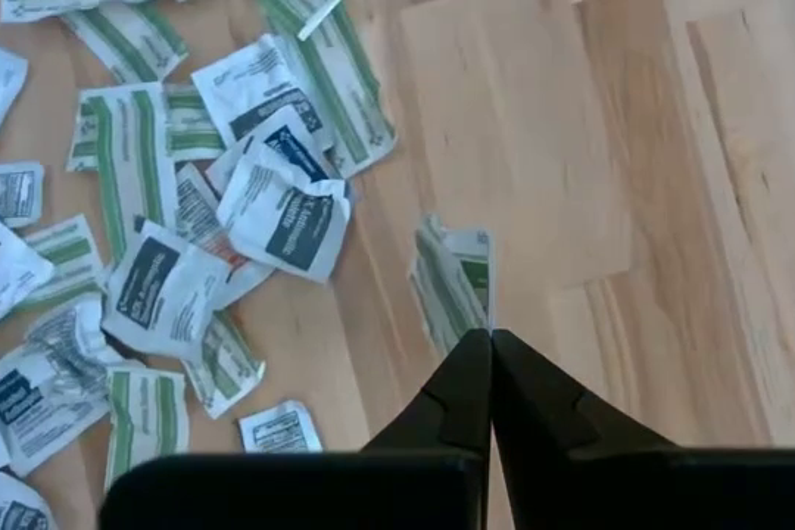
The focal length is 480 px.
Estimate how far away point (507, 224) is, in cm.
20.5
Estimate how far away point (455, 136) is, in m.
0.21
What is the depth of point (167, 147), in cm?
21.3
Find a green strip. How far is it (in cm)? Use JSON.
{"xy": [314, 61], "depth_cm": 21.0}
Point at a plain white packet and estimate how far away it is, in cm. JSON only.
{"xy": [167, 278], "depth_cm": 20.6}
